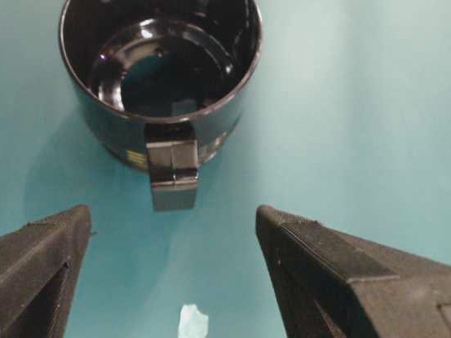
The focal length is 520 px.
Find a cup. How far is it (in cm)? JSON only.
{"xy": [161, 69], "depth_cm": 23.9}
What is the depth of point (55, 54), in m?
0.250
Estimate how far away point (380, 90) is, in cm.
24.8
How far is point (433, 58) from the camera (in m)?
0.254
